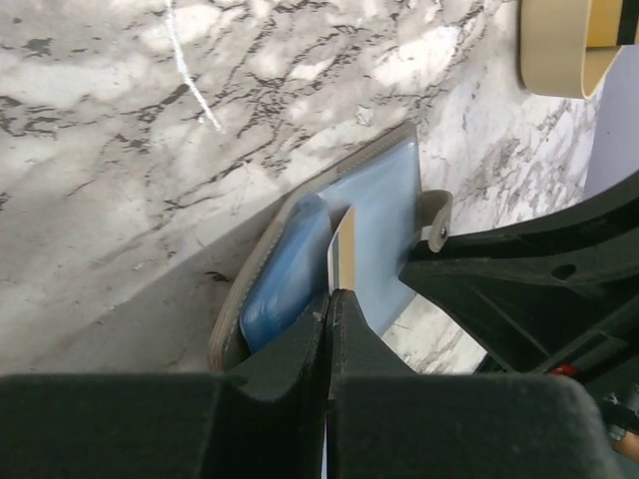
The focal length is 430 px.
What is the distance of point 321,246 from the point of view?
15.1 centimetres

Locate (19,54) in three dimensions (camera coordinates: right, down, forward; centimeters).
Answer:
(-6.2, -3.8, 9.4)

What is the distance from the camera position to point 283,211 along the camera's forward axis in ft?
0.518

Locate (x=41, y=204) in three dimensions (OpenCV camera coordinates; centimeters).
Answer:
(-6.3, -0.8, 10.4)

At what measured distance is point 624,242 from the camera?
6.05 inches

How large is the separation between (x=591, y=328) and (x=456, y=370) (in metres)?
0.205

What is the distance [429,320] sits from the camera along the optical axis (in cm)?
29.0

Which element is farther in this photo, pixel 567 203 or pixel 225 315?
pixel 567 203

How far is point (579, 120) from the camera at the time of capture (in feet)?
1.535

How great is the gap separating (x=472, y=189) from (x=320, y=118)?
16.3 cm

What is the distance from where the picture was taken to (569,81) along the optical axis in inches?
10.68

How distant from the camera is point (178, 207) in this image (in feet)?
0.425

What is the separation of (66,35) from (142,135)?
26mm

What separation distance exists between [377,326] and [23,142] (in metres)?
0.170

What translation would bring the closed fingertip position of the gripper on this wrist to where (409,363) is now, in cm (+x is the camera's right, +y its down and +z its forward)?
(5.6, 6.2, 13.4)

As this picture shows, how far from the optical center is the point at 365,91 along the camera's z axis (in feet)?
0.585

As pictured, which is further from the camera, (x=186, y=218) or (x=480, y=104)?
(x=480, y=104)

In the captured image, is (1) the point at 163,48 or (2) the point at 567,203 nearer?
(1) the point at 163,48

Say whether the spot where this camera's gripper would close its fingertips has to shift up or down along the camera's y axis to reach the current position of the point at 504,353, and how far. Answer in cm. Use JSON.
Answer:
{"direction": "down", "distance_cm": 3.6}

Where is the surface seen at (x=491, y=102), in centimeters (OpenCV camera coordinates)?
(11.2, -9.0, 27.5)

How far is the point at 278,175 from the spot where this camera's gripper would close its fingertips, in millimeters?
47

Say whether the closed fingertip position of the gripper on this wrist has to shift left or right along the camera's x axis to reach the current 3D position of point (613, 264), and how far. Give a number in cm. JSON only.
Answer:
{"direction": "right", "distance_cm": 10.4}

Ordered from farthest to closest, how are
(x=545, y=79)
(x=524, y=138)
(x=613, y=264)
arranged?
1. (x=524, y=138)
2. (x=545, y=79)
3. (x=613, y=264)

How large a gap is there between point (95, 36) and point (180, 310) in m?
0.078

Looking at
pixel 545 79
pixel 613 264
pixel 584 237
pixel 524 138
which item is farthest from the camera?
pixel 524 138

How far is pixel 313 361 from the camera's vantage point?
3.39 inches

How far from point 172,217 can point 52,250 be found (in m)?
0.031
